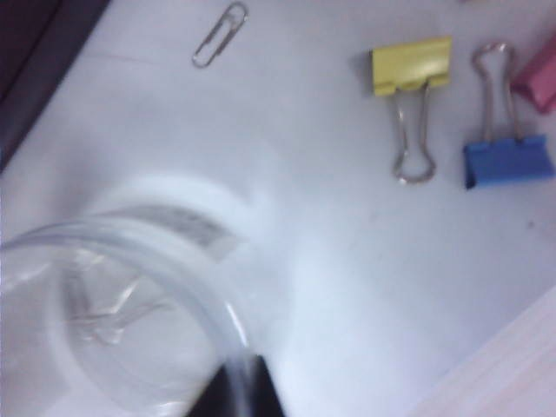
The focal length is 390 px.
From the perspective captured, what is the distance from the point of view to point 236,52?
14.8cm

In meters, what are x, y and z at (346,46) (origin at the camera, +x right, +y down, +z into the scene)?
(0.022, -0.059, 0.143)

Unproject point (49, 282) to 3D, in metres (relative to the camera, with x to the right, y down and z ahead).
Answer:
(-0.090, 0.028, 0.152)

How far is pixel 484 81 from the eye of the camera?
0.139 metres

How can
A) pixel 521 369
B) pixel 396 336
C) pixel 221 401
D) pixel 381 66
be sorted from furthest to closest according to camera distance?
pixel 521 369
pixel 396 336
pixel 381 66
pixel 221 401

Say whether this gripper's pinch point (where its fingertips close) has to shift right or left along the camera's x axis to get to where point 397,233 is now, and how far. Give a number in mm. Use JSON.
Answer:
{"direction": "right", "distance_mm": 52}

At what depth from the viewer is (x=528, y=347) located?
8.15 inches

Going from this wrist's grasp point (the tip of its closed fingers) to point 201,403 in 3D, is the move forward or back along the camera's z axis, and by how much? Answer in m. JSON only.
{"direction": "back", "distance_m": 0.017}

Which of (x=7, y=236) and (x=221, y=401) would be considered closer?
(x=221, y=401)

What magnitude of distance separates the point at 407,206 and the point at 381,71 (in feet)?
0.163

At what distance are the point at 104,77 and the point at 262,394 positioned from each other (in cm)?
13.4

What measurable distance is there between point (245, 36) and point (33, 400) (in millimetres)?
172

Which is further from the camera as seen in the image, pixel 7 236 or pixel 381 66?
pixel 7 236

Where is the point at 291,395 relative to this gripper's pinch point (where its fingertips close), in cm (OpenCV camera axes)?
(1.2, 4.0, 7.1)

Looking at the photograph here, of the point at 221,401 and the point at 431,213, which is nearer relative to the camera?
the point at 221,401

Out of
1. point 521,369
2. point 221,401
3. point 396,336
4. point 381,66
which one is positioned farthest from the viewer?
point 521,369

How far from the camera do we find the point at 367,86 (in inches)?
5.66

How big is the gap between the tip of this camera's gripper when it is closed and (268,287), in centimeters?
6.5

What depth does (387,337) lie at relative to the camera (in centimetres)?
15.7

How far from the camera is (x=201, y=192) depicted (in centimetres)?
15.7

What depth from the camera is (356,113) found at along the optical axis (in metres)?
0.146

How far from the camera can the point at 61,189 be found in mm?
165

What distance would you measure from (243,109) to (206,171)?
0.092 feet

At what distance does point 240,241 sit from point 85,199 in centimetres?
6.7

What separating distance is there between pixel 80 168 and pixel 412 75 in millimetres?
133

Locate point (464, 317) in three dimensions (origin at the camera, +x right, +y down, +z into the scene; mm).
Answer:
(69, 42, 152)

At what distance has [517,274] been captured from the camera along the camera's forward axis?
0.147 meters
